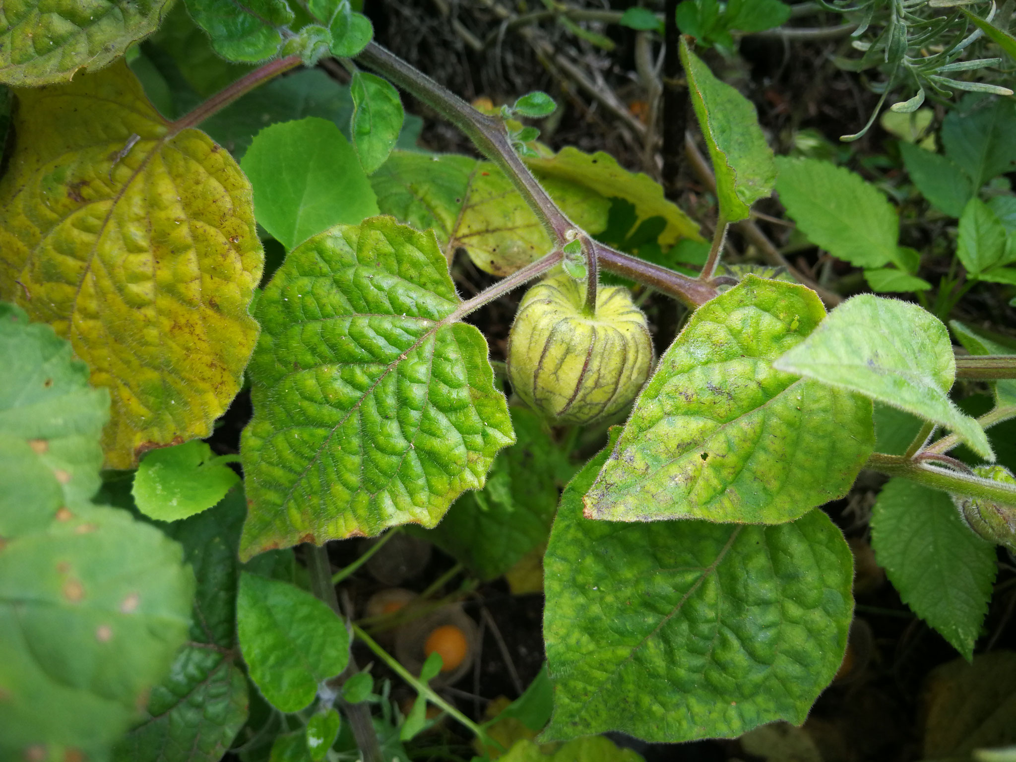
### What width must the gripper clear to close on the small unripe green fruit at 578,350? A rough figure will do.
Roughly 3 cm

### Edge to edge, how wide is the heart-shaped green leaf at 366,391? A rough figure will do.
Roughly 6 cm

### I want to know how far the heart-shaped green leaf at 366,391 is from the camera. A rough figure will do.
Roughly 19 cm

